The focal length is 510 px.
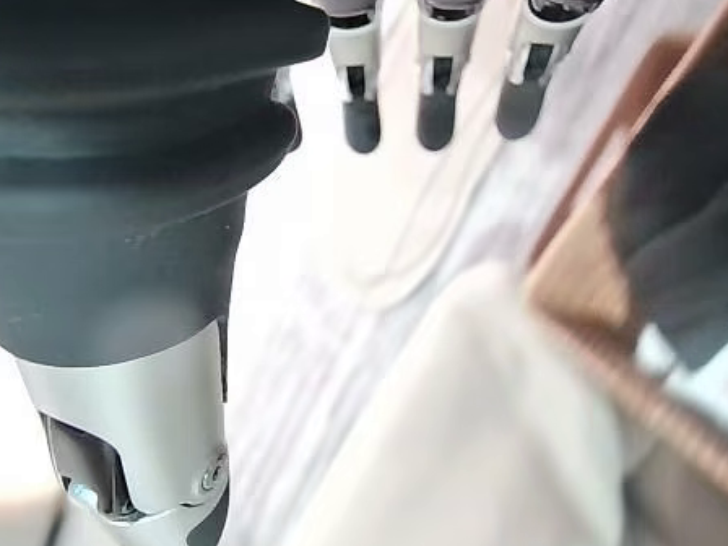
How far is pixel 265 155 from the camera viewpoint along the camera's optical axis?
66 millimetres

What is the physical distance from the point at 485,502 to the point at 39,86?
0.306m

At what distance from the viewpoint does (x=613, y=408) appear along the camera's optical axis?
35.4 centimetres

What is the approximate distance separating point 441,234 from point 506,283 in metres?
0.380

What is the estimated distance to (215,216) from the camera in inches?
2.57

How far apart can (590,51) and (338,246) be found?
0.543 m

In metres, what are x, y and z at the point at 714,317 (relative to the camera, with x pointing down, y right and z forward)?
(0.026, 0.206, 0.301)

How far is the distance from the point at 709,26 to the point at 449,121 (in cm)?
30.1

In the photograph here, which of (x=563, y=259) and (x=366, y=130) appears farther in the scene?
(x=563, y=259)

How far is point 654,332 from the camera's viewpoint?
1.113 ft

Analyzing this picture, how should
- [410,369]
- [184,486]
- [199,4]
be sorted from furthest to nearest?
1. [410,369]
2. [184,486]
3. [199,4]

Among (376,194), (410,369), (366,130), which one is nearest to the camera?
(366,130)

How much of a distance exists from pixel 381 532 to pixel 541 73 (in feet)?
0.842

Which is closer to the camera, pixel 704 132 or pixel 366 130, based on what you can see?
pixel 366 130

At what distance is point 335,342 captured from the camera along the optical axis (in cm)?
95.7

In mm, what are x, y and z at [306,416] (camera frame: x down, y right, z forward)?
(272, -106, 969)

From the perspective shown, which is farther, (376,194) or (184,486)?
(376,194)

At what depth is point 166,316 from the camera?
6.7 centimetres

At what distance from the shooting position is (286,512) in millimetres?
951

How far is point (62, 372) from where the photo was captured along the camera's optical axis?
6.5 cm

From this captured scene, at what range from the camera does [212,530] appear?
84mm

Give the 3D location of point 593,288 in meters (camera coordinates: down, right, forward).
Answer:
(0.012, 0.187, 0.413)

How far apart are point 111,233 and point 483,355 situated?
0.361 m
